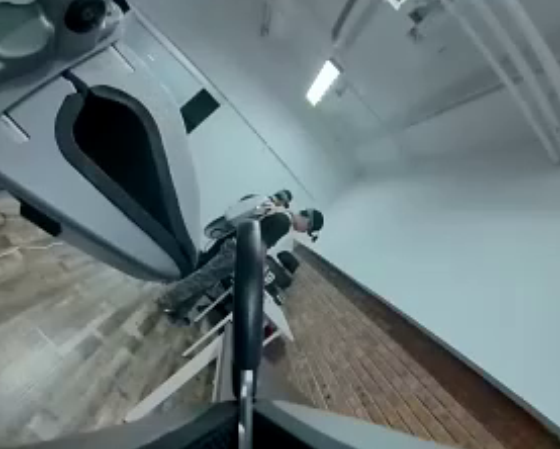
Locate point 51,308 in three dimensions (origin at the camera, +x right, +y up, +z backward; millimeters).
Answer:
(-1241, -438, -1370)

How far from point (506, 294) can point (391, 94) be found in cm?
262.0

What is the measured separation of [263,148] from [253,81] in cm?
110.0

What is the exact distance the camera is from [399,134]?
361.9cm

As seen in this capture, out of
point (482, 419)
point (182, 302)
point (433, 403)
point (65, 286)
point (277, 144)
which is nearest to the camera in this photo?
point (482, 419)

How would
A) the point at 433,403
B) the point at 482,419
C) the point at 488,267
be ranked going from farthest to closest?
1. the point at 488,267
2. the point at 433,403
3. the point at 482,419

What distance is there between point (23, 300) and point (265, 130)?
14.031ft

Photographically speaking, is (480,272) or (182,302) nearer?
(480,272)

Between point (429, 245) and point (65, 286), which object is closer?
point (65, 286)

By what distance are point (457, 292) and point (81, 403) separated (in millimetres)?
1916

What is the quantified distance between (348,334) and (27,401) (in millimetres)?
1915

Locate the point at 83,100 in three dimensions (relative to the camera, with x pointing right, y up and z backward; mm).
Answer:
(-84, 56, -115)

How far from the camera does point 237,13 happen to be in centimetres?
444.8

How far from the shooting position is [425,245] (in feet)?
6.701

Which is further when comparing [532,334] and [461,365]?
[461,365]

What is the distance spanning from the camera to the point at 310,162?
5.108m

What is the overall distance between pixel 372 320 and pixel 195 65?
4515 millimetres

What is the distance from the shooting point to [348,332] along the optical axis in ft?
6.835

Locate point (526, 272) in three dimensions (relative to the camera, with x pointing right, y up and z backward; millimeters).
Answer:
(1127, -190, -1199)

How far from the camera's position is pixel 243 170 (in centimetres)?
491.5

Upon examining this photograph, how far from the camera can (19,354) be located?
3.241 feet

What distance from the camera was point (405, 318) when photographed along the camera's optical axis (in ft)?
5.461

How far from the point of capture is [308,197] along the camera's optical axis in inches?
201.64
